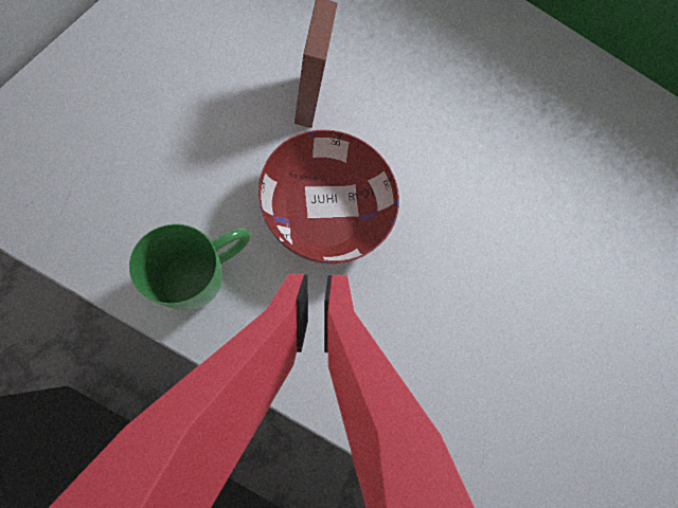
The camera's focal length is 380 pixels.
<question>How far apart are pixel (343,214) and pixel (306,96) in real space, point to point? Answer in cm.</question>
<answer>approximately 14.1 cm</answer>
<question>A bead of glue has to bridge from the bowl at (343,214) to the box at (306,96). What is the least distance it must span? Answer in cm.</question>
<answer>approximately 3.6 cm</answer>
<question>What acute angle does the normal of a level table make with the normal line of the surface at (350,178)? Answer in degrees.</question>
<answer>approximately 38°</answer>
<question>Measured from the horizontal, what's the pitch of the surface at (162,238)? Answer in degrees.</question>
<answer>approximately 89°</answer>
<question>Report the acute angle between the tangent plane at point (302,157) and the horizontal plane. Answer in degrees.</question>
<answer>approximately 53°</answer>
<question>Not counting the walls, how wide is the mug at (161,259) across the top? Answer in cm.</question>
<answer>approximately 7.0 cm</answer>
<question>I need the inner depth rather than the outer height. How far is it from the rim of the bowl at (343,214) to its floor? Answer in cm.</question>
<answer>approximately 5.1 cm</answer>
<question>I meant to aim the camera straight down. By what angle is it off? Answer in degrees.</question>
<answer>approximately 18°</answer>
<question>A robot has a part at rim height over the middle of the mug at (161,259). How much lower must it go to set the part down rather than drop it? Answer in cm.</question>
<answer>approximately 8.5 cm</answer>
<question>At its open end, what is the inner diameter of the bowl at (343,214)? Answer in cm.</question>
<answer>approximately 15.2 cm</answer>
